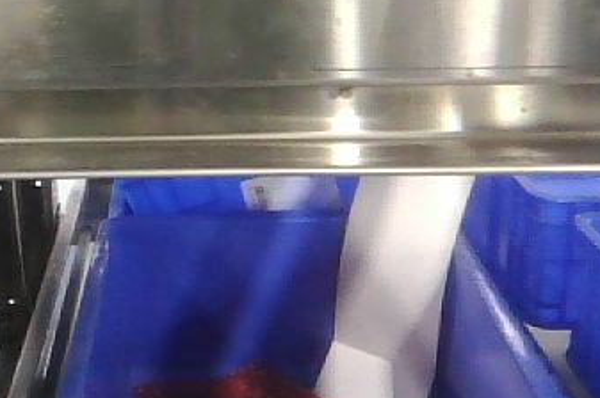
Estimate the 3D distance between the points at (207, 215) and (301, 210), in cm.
10.1
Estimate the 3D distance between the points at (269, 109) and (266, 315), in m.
0.644
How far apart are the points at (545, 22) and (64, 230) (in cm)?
103.0
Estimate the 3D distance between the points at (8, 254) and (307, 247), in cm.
54.3
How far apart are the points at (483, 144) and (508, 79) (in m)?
0.043
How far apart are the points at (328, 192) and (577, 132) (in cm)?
62.4
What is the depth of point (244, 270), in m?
0.894
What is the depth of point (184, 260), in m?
0.892
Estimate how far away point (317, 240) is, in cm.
87.5
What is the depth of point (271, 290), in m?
0.895
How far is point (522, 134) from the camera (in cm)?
31.2
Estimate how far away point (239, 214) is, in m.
0.936
